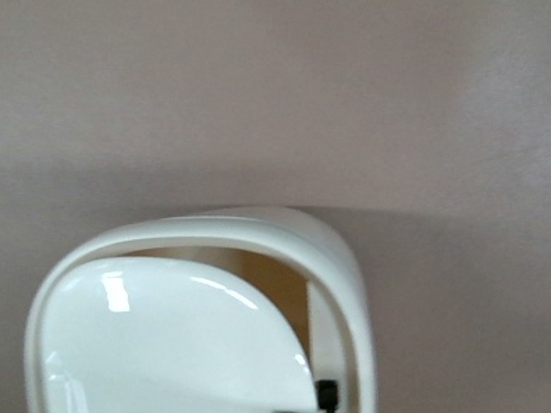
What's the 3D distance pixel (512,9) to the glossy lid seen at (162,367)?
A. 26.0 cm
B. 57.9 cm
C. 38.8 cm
A.
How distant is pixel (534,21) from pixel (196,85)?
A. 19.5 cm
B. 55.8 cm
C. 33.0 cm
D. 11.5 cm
A.
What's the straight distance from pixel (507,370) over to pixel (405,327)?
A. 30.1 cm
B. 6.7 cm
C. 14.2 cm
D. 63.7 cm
B.
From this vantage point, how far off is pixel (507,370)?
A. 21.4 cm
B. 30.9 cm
B.
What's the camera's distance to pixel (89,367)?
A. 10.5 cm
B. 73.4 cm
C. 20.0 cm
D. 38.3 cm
C.
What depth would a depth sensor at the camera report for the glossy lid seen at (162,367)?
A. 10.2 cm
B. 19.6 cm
B.
